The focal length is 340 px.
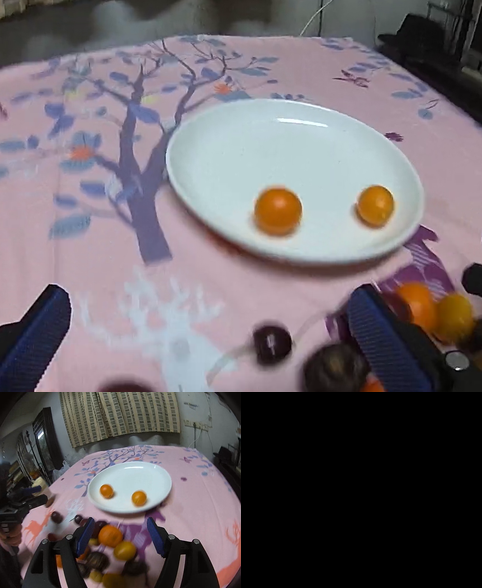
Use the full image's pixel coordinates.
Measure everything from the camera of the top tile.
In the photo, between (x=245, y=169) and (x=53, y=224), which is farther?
(x=245, y=169)

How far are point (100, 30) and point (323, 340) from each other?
1.048 metres

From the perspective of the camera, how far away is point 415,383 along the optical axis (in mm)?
67

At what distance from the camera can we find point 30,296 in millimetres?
217

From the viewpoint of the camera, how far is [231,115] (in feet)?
1.308

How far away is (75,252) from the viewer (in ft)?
0.836

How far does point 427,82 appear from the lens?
113.8 cm

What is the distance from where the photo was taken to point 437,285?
262 millimetres

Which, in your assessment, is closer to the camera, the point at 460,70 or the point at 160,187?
the point at 160,187

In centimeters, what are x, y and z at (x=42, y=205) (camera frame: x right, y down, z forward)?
(-18.8, 1.0, 28.8)

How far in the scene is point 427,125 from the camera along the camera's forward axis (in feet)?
1.540

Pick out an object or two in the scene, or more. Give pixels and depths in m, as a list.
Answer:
- brownish round fruit [335, 371]: 0.187 m

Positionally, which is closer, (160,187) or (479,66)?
(160,187)

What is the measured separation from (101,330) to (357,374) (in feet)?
0.559

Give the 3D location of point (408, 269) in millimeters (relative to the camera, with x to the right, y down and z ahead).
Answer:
(148, 64, 274)

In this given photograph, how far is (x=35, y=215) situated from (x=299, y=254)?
235mm

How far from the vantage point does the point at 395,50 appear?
1.236m

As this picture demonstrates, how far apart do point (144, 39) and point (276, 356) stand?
3.454 ft
